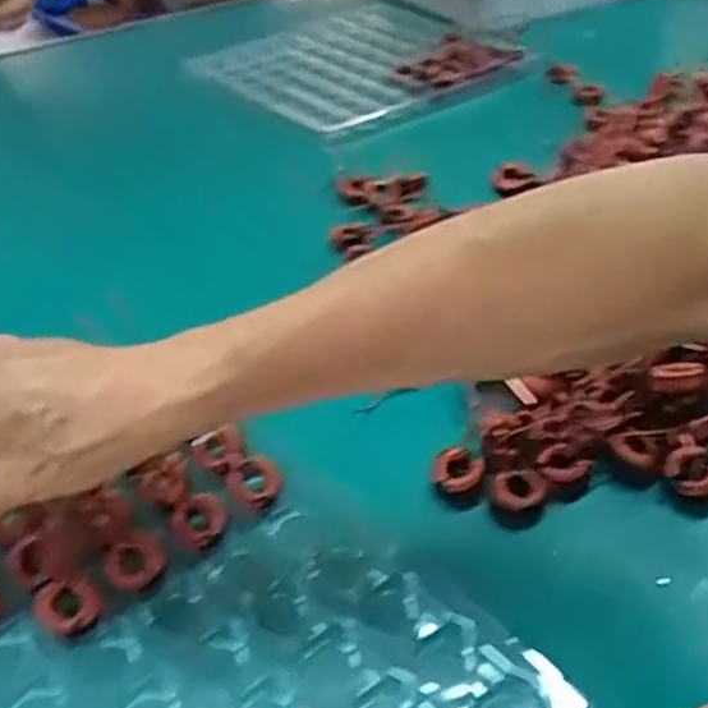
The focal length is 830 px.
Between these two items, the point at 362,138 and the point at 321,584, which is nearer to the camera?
the point at 321,584

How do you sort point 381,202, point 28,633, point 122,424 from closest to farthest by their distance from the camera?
point 122,424 < point 28,633 < point 381,202

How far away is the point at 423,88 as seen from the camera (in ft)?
2.727

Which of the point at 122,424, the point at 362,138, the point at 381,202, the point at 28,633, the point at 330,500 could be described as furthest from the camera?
the point at 362,138

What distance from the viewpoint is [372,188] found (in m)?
0.652

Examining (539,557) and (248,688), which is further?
(539,557)

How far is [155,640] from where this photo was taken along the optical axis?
36.4 cm

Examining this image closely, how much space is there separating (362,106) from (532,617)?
57.4cm

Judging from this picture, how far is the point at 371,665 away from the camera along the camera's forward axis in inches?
13.43

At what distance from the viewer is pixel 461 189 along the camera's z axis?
0.803m

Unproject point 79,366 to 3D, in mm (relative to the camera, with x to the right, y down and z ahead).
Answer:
(-110, 5, 334)

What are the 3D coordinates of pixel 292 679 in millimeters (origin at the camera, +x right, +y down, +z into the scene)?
(-25, 131, 339)

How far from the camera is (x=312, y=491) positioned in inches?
16.64

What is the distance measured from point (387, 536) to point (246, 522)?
0.069 meters

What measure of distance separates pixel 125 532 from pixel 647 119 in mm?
559

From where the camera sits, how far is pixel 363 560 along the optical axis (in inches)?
15.38

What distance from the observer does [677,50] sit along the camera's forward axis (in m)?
1.012

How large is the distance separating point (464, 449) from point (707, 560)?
0.123 m

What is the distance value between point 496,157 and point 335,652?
55.2cm

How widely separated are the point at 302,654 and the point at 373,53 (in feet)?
2.342

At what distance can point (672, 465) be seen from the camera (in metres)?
0.412

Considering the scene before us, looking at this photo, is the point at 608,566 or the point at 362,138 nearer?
the point at 608,566

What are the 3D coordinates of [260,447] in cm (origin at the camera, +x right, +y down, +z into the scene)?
(-4.8, 4.8, 42.6)
